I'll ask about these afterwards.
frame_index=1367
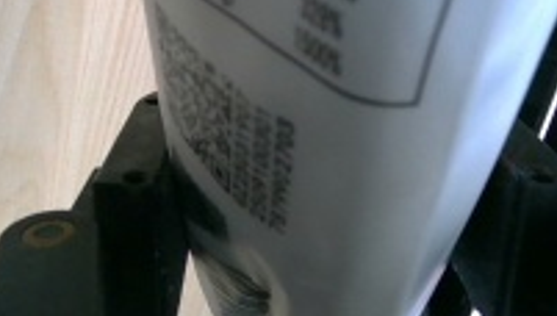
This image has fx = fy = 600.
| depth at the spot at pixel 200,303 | 47.4 cm |
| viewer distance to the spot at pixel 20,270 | 6.3 cm |
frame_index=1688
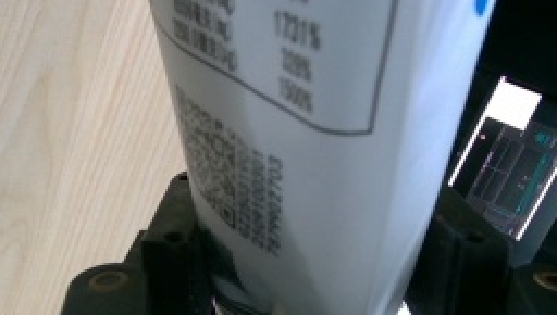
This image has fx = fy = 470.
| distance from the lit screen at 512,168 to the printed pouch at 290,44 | 173.0 cm |
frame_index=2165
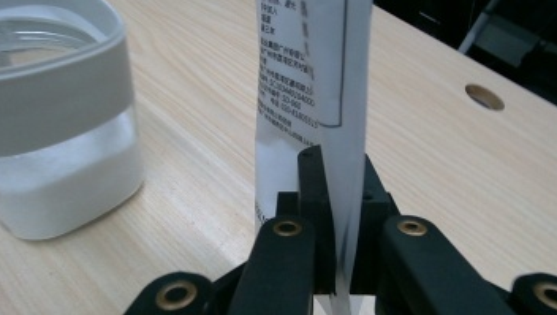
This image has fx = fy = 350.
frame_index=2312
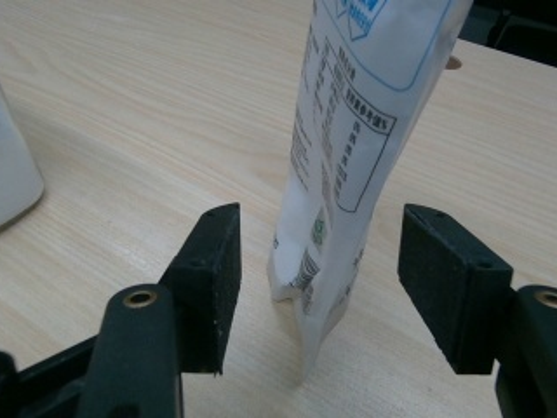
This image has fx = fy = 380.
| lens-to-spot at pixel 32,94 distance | 26.9 cm |
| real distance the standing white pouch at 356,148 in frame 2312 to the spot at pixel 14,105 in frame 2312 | 26.8 cm |
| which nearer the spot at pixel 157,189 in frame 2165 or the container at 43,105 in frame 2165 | the container at 43,105 in frame 2165 |
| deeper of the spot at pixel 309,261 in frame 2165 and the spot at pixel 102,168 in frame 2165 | the spot at pixel 102,168 in frame 2165 |
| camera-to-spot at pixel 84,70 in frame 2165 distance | 13.1 cm |
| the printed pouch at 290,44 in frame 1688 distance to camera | 5.1 cm |
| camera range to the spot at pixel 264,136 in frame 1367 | 6.4 cm |
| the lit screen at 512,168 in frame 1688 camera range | 159.7 cm |
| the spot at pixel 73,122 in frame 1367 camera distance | 24.9 cm |
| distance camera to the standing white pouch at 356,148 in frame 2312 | 8.3 cm |
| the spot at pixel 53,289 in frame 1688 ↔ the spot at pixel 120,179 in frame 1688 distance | 7.8 cm |
